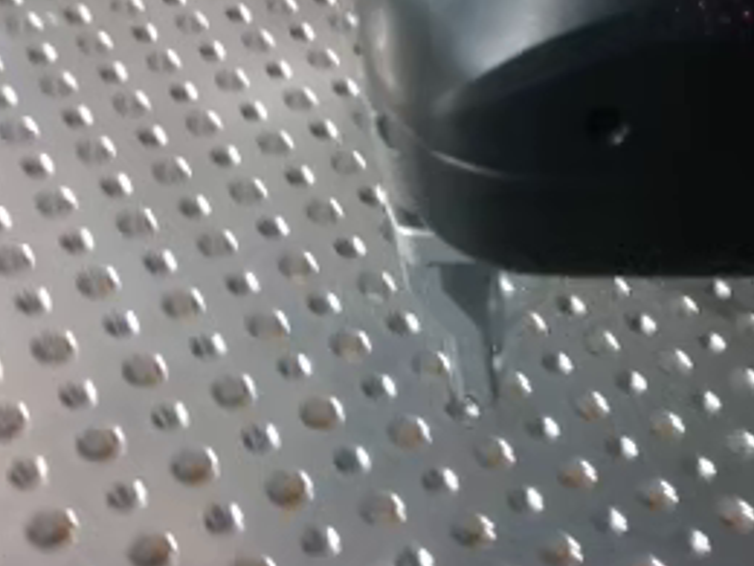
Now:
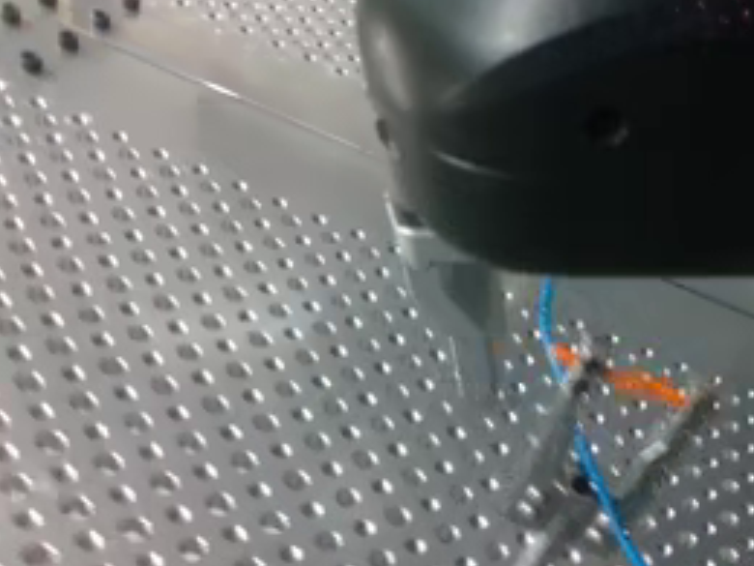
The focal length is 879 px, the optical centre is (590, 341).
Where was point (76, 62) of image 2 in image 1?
out of view
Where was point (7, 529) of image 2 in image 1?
[22, 63]
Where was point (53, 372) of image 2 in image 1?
out of view
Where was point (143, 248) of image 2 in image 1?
out of view
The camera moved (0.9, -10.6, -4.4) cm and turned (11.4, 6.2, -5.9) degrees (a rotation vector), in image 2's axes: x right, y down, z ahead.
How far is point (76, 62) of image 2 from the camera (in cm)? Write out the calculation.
Same point in image 1: out of view, so can't triangulate
Depth: about 45.2 cm
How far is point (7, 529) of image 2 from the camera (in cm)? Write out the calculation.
Same point in image 1: (22, 63)
Lens distortion: small
With the camera's turn undone = (22, 63) rotated by (-11.4, -6.2, 5.9) degrees = (-65, 170)
Shift in y = 170 - 529 = -359 px
Pixels from centre = 170 - 341 = -171 px
Depth = (focal length * move down - pixels from centre * move ahead) / shift = (879 * (-10.6) - (-171) * (-4.4)) / (-359) = (-9317.4 - 752.4) / (-359) = -10069.8 / (-359) = 28.0 cm
